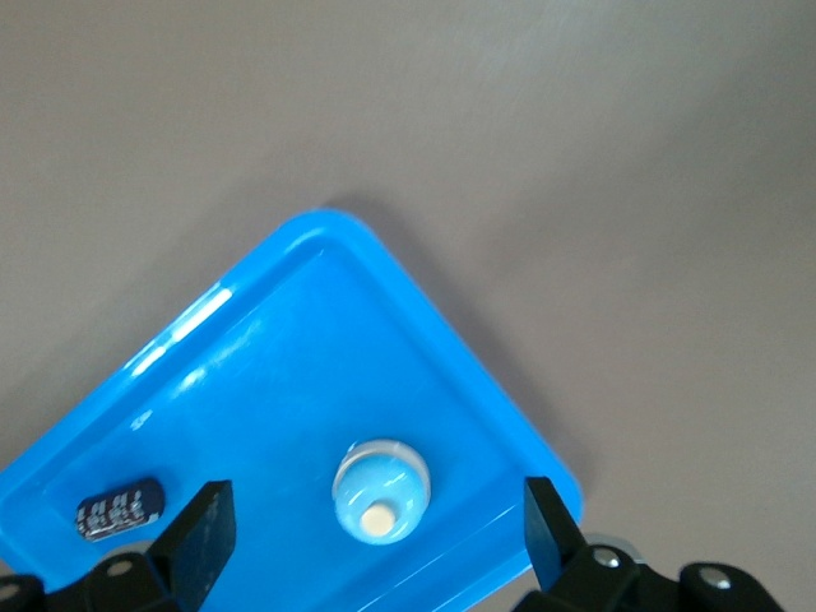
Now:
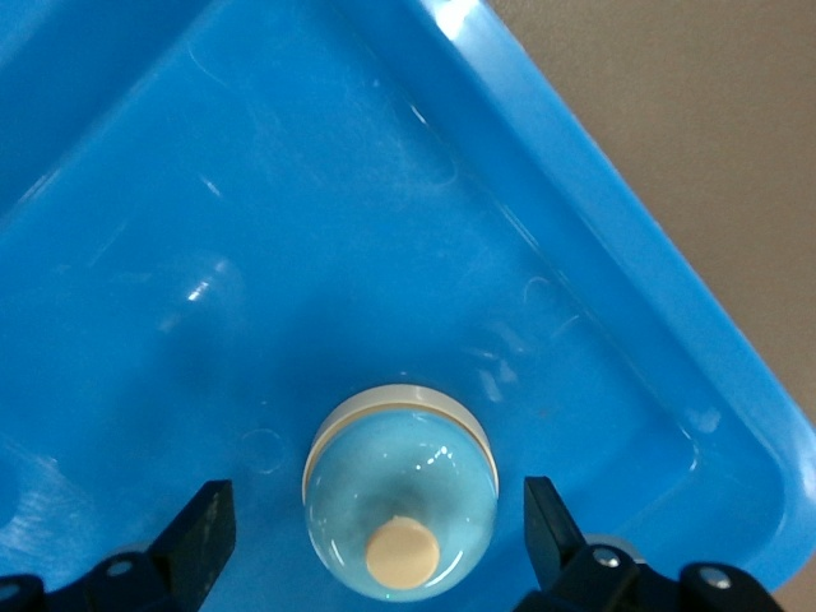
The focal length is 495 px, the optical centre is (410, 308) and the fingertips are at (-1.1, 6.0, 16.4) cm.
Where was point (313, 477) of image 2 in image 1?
[340, 483]
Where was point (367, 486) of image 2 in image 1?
[364, 489]
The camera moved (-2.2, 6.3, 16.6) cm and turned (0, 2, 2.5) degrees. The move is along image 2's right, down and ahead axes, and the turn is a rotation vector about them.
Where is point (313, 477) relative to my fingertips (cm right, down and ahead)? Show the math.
In image 1: (340, 483)
Lens distortion: small
Without the rotation = (340, 483) rotated by (0, -2, -2.5) degrees = (330, 487)
Disparity in x = 330 - 313 = 17 px
Pixels from centre = 330 - 410 = -80 px
Depth = (focal length * move right - pixels from centre * move ahead) / disparity = (495 * (-2.2) - (-80) * 16.6) / 17 = (-1089 - (-1328)) / 17 = 239 / 17 = 14.1 cm
Right of the camera = (x - centre x) * depth / focal length = (313 - 410) * 14.1 / 495 = -2.8 cm
Down from the camera = (y - centre y) * depth / focal length = (477 - 308) * 14.1 / 495 = 4.8 cm
From the fingertips = (right, down, depth) - fingertips = (-2.8, 4.8, 14.1) - (-1.1, 6.0, 16.4) = (-1.7, -1.2, -2.3) cm
Between the fingers? maybe
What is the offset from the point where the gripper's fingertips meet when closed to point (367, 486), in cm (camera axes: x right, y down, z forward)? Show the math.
In image 1: (364, 489)
Lens distortion: small, but the point shifts too little to triangulate reliably
Depth by eye ~ 13.8 cm
Right of the camera = (x - centre x) * depth / focal length = (367 - 410) * 13.8 / 495 = -1.2 cm
Down from the camera = (y - centre y) * depth / focal length = (486 - 308) * 13.8 / 495 = 5.0 cm
From the fingertips = (right, down, depth) - fingertips = (-1.2, 5.0, 13.8) - (-1.1, 6.0, 16.4) = (-0.1, -1.0, -2.6) cm
Between the fingers? maybe
